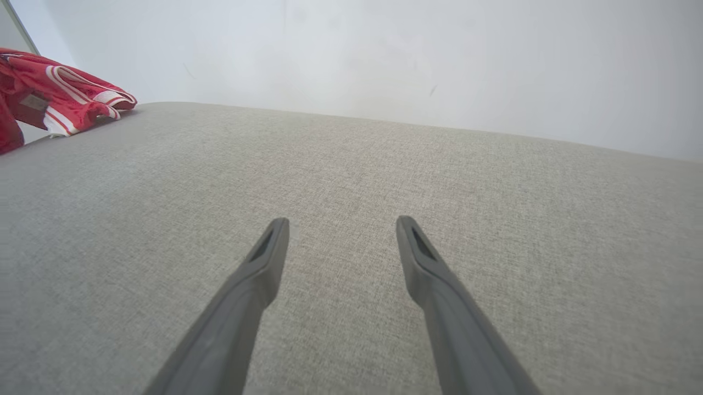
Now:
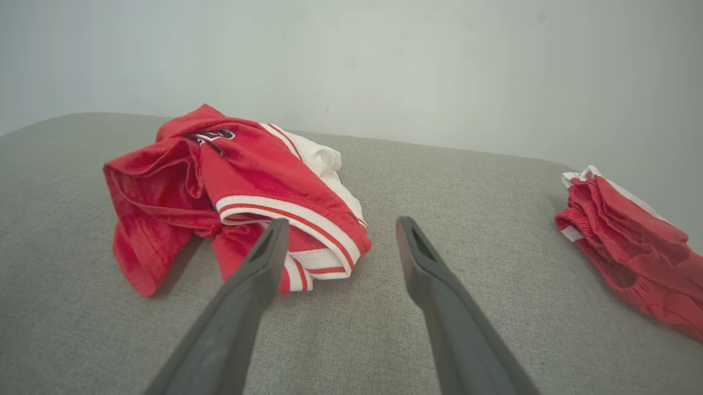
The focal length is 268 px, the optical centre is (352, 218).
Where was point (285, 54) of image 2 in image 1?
[382, 14]
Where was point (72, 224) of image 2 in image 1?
[52, 259]
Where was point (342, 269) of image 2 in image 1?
moved
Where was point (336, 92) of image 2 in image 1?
[449, 64]
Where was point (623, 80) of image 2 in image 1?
out of view
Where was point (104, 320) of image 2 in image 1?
out of view
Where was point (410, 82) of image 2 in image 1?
[574, 41]
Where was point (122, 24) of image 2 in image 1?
out of view
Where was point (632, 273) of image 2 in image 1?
out of view
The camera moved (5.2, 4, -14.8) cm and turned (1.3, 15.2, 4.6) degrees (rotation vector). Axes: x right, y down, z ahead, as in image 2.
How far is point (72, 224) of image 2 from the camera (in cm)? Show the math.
Match in image 1: (52, 259)
Lens distortion: too large to triangulate
Estimated depth ~ 25.3 cm
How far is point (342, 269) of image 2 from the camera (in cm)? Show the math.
Match in image 1: it moved, so can't triangulate
Estimated depth ~ 18.7 cm
